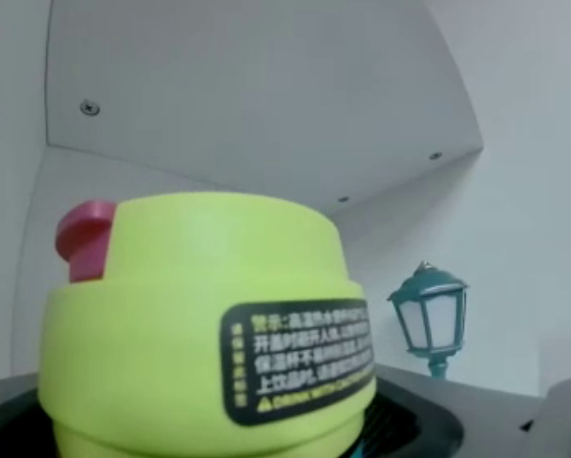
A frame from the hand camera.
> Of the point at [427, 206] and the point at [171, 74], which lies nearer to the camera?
Of the point at [427, 206] and the point at [171, 74], the one in front from the camera's view is the point at [171, 74].
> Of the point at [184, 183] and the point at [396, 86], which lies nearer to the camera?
Of the point at [184, 183] and the point at [396, 86], the one in front from the camera's view is the point at [396, 86].
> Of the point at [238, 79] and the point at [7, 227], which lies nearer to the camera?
Of the point at [238, 79] and the point at [7, 227], the one in front from the camera's view is the point at [7, 227].
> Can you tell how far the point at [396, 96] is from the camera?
The point at [396, 96] lies at roughly 18.8 cm from the camera.
